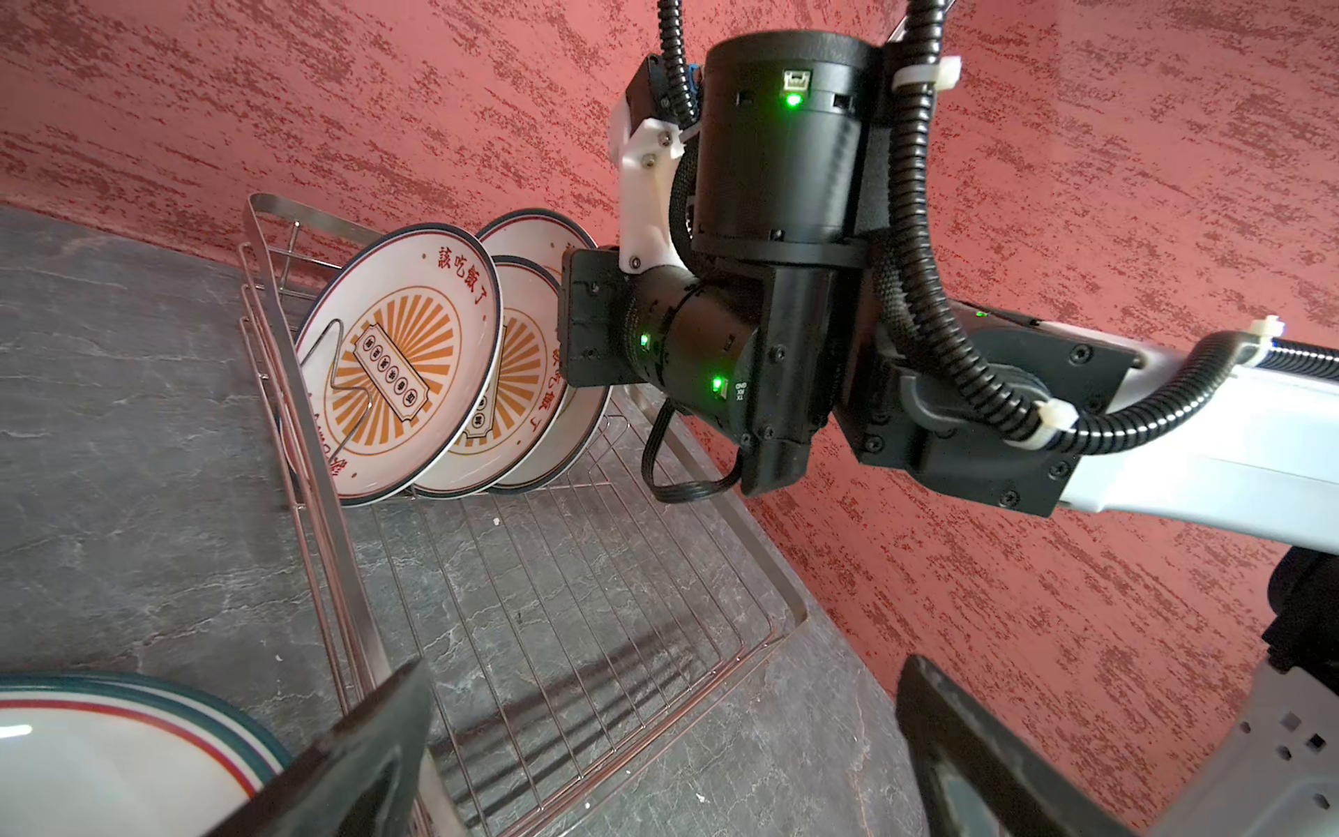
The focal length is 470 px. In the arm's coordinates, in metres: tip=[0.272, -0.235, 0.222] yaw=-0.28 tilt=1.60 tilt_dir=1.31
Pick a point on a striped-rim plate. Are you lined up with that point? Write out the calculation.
Striped-rim plate: at (109, 761)
Going straight down, the gripper lands: below the image
Error right in the image ~ -0.105 m
Error up in the image ~ 0.042 m
Image right, in the arm's axes = (cos(yaw), sin(yaw)) = (cos(-0.28), sin(-0.28)) = (0.961, -0.276)
Image up, in the arm's axes = (-sin(yaw), cos(yaw)) = (0.276, 0.961)
Move = error right * image right + error up * image up = -0.105 * (0.961, -0.276) + 0.042 * (0.276, 0.961) = (-0.089, 0.069) m
Goal = tip + move = (0.272, -0.235) + (-0.089, 0.069) = (0.183, -0.166) m
Distance to move = sqrt((-0.089)**2 + 0.069**2) = 0.113 m
Lined up (within 0.02 m)? 0.113 >= 0.02, so no
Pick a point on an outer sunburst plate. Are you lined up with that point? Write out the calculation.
Outer sunburst plate: at (398, 363)
Going straight down, the gripper lands: below the image
Error right in the image ~ -0.128 m
Error up in the image ~ 0.233 m
Image right, in the arm's axes = (cos(yaw), sin(yaw)) = (cos(-0.28), sin(-0.28)) = (0.961, -0.276)
Image up, in the arm's axes = (-sin(yaw), cos(yaw)) = (0.276, 0.961)
Move = error right * image right + error up * image up = -0.128 * (0.961, -0.276) + 0.233 * (0.276, 0.961) = (-0.059, 0.259) m
Goal = tip + move = (0.272, -0.235) + (-0.059, 0.259) = (0.213, 0.024) m
Distance to move = sqrt((-0.059)**2 + 0.259**2) = 0.266 m
Lined up (within 0.02 m)? 0.266 >= 0.02, so no
